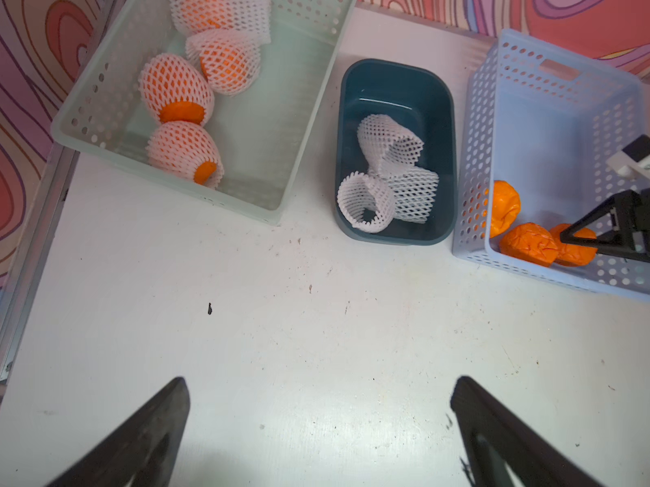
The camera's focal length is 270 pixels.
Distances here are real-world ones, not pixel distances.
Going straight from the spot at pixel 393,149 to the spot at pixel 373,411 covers 31.3 centimeters.
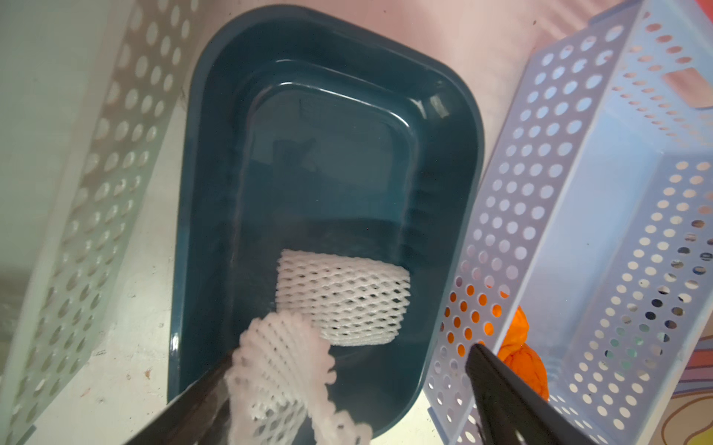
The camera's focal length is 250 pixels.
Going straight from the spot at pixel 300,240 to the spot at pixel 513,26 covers 25.0 centimeters.
